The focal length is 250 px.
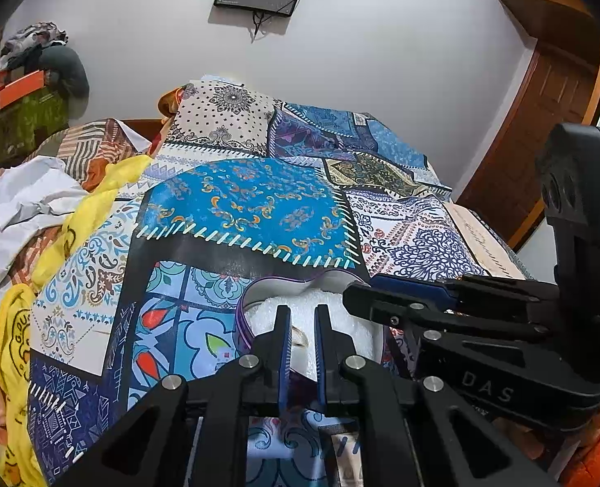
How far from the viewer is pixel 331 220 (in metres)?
0.276

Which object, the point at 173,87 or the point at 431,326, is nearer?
the point at 431,326

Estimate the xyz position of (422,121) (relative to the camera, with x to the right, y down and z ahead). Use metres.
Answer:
(0.863, -0.879, 1.495)

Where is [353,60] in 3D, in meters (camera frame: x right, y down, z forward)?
(0.298, -1.052, 1.148)

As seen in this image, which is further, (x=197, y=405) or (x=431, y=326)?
(x=431, y=326)

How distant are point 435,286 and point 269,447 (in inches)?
5.34

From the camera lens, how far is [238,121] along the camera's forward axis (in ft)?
1.569

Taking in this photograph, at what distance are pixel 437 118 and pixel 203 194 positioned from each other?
188.4 centimetres

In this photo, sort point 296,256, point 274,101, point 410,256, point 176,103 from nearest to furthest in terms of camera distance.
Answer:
point 296,256 < point 410,256 < point 176,103 < point 274,101

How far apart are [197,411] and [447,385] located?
0.078 meters

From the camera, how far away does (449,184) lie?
6.528ft

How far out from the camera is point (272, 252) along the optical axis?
22.1 cm

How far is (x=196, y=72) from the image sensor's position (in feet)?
3.407

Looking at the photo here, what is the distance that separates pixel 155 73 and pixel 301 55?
803mm

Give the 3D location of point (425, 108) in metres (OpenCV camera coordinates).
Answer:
(0.862, -0.952, 1.417)

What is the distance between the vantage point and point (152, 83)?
0.996m

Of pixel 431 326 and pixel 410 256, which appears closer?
pixel 431 326

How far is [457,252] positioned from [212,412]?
0.274 meters

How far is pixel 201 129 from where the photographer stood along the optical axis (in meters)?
0.457

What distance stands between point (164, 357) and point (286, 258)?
0.134 m

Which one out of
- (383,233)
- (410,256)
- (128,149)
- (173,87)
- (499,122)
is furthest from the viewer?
(499,122)

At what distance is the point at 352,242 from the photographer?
0.874 ft

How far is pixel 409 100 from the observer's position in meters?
1.370
